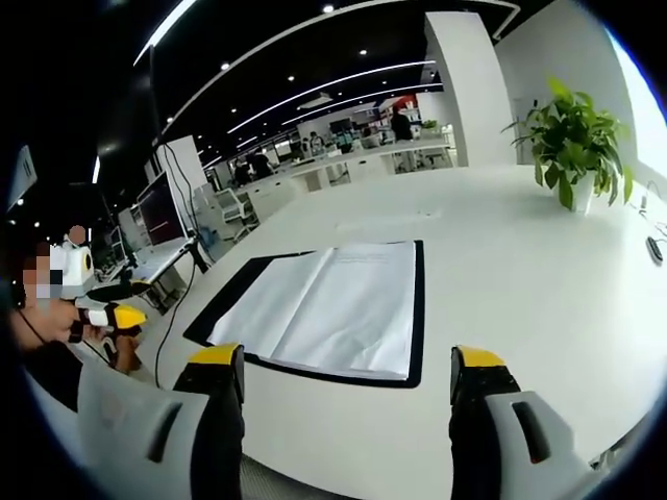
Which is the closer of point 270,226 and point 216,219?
point 270,226

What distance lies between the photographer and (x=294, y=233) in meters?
0.71

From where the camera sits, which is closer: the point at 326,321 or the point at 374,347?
the point at 374,347

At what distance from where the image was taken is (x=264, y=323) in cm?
35.1

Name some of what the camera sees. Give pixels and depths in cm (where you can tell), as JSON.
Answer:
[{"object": "plant", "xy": [568, 141]}, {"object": "white desk", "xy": [500, 271], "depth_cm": 29.9}, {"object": "folder", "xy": [314, 297], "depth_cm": 37.2}]

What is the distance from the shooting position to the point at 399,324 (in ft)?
0.87

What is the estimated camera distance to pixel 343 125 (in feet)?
16.81

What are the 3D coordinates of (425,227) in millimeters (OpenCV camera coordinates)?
(199, -65, 498)

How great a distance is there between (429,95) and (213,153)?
6270 millimetres

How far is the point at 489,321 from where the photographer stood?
0.766ft

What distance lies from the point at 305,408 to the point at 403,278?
0.25 metres

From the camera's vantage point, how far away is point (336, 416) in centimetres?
19.3

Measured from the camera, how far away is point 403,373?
0.687 feet

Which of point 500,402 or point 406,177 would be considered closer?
point 500,402

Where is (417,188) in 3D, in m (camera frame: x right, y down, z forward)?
(0.288, -0.257, 0.785)

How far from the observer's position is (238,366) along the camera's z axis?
0.392 feet

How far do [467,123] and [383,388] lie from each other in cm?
284.1

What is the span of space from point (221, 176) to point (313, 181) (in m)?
3.21
